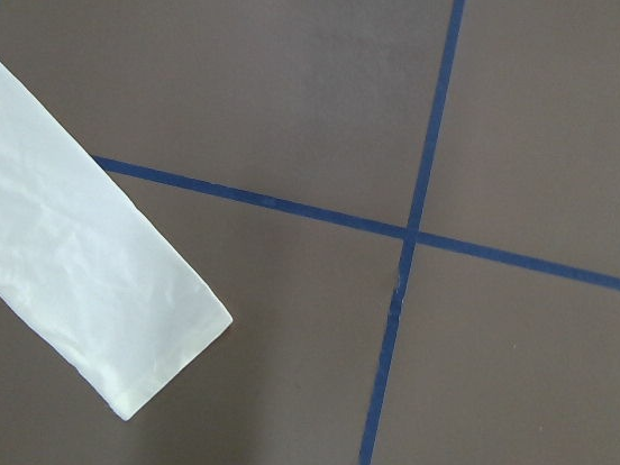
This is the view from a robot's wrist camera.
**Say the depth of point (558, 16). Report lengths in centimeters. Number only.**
45.6

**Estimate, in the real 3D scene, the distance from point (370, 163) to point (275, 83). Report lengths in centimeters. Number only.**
10.6

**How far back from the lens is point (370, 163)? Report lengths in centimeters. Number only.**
43.5

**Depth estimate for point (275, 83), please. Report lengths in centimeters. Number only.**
44.3

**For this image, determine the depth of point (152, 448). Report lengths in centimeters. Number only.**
40.0

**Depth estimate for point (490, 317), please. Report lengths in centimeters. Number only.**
42.0

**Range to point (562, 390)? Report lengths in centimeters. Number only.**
41.4

